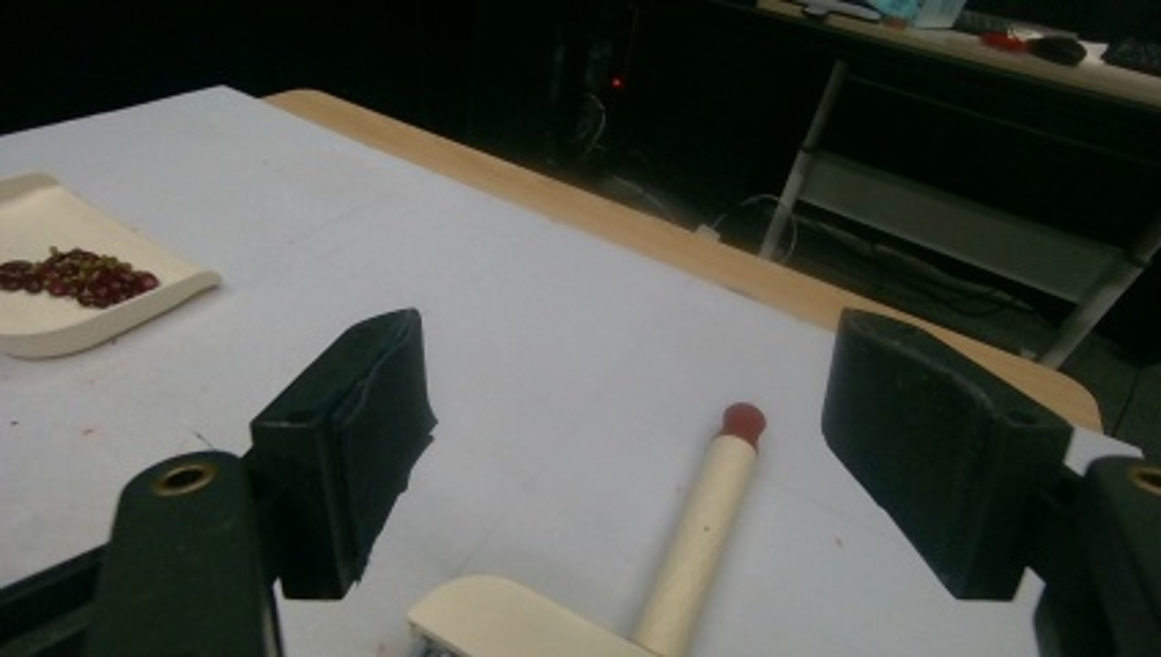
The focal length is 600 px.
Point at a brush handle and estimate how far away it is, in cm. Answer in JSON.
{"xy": [726, 450], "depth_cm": 27.7}
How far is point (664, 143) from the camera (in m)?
1.926
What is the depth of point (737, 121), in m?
1.693
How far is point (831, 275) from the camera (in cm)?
183.2
